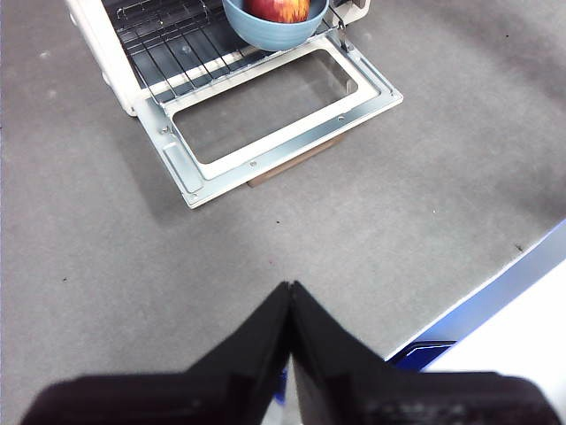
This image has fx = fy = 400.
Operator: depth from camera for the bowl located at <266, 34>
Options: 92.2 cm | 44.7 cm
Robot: 44.7 cm
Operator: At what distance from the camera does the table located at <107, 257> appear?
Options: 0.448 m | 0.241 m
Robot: 0.448 m
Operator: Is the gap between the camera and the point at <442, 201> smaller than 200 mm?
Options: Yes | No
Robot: No
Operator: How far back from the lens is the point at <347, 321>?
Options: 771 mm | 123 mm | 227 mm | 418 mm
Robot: 418 mm
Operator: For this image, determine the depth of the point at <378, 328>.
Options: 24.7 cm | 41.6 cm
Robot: 41.6 cm
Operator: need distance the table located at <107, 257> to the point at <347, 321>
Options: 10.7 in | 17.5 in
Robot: 10.7 in
